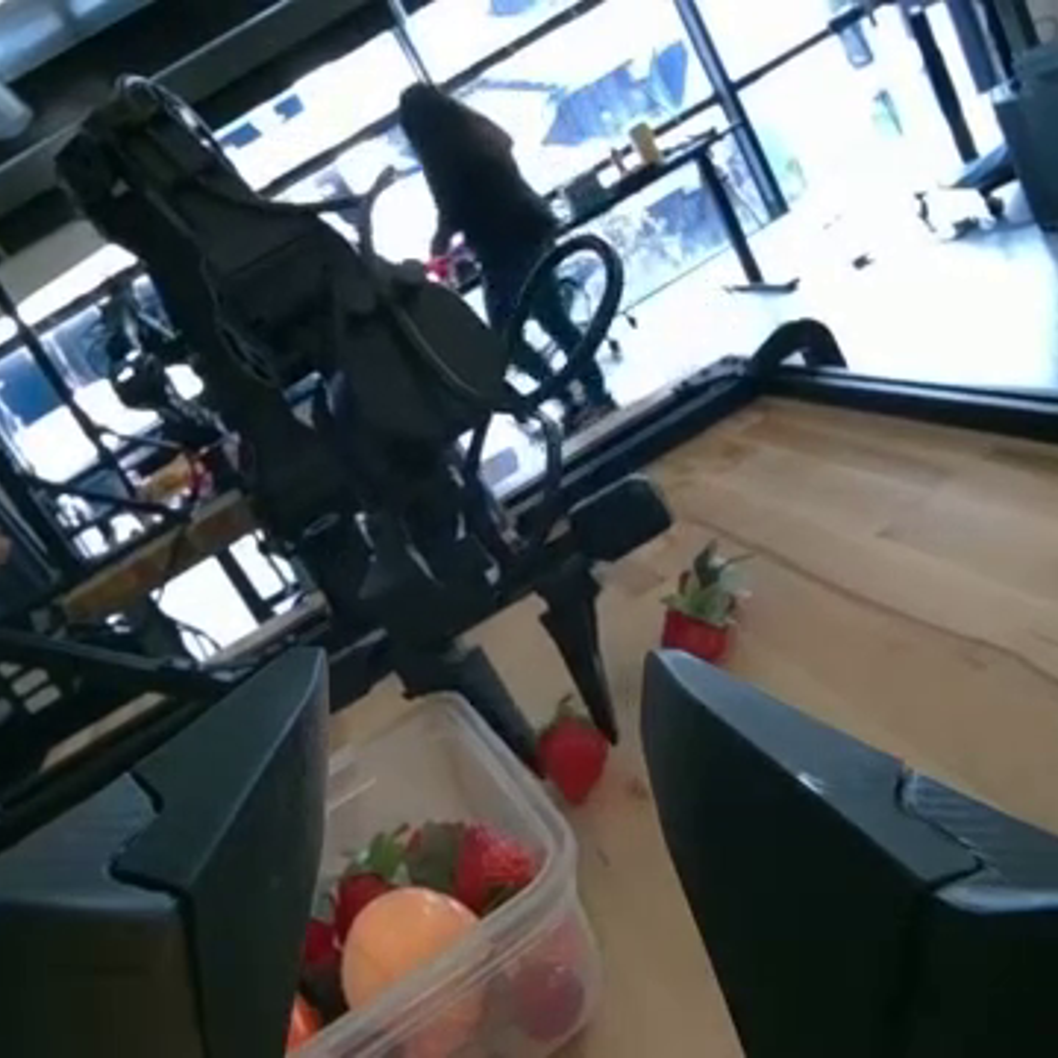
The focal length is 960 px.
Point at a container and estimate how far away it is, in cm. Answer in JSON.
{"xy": [498, 1000], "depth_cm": 31.1}
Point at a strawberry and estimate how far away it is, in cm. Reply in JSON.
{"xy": [577, 747], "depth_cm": 43.0}
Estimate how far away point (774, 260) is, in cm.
383.1
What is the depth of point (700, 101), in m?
3.756
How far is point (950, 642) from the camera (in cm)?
39.2
